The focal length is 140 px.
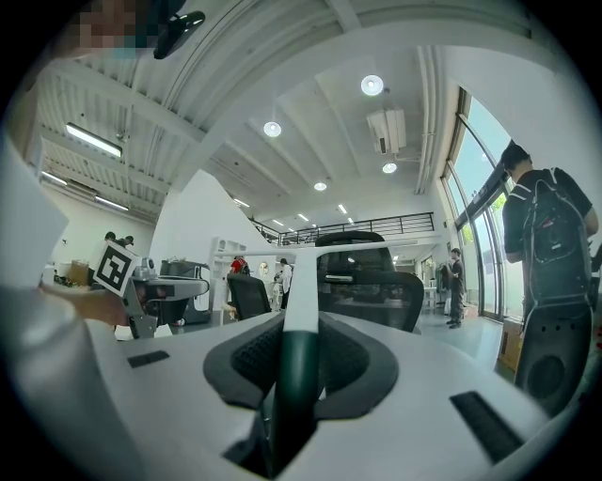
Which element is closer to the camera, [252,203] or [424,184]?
[424,184]

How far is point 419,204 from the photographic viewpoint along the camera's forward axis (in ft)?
14.424

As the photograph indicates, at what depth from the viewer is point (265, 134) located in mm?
3815

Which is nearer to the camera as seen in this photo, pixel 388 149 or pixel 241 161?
pixel 388 149

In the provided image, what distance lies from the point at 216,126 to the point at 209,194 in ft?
8.450

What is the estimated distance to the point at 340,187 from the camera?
5780mm

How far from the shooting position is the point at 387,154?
12.871 feet

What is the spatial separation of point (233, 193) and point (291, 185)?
2629 mm

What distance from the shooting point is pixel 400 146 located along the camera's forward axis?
331.6cm

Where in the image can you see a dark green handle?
(297, 375)

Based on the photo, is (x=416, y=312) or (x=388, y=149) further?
(x=388, y=149)

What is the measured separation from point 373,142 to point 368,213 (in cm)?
266.6

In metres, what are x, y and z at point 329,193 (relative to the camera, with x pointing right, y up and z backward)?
(1.087, 2.092, -5.934)

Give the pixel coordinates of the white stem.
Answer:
(304, 272)

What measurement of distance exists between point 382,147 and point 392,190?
217.5cm

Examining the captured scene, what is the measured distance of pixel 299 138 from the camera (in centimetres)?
405.8

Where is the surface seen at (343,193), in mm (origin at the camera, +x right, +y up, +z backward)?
(1647, 2028, -5691)

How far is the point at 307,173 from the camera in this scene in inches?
220.83

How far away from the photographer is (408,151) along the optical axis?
343.9 centimetres
